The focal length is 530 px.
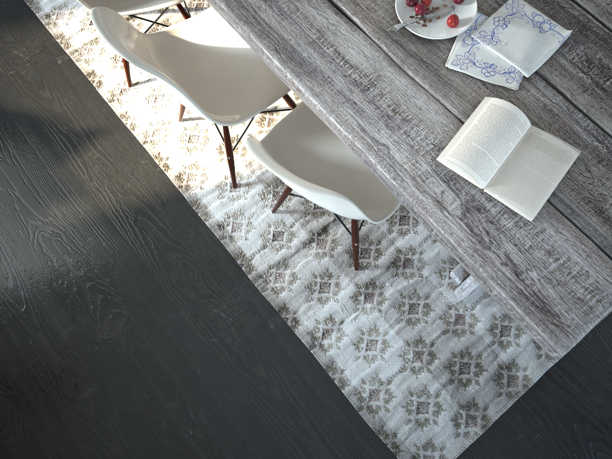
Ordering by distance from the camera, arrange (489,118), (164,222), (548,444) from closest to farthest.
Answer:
(489,118) → (548,444) → (164,222)

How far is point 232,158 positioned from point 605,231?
1.25 metres

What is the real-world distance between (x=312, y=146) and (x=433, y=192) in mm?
574

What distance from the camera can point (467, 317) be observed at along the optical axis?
6.15ft

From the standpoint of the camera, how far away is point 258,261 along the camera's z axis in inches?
78.0

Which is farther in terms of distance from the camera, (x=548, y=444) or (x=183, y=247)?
(x=183, y=247)

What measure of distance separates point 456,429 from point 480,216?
35.8 inches

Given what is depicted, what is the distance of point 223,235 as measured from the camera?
2018 mm

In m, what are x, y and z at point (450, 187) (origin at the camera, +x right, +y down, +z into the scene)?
(0.33, -0.09, 1.20)

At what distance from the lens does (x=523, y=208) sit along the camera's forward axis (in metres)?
1.16

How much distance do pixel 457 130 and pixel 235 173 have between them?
0.99m

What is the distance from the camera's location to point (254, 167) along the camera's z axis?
2.10 metres

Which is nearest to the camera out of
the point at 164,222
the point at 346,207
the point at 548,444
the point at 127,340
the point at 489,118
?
the point at 489,118

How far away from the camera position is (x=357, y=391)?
71.3 inches

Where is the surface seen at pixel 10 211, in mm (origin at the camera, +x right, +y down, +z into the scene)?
(-1171, -70, 2100)

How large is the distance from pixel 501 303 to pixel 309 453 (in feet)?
3.09

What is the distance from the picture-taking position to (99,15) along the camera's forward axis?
1.40 metres

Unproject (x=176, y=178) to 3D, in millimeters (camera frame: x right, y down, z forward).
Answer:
(-517, -203, 2106)

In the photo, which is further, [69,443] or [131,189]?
[131,189]

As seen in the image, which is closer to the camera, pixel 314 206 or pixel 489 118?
pixel 489 118

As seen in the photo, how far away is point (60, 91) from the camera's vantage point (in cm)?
227

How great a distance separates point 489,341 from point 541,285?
0.78 meters

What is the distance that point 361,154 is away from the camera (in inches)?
49.6
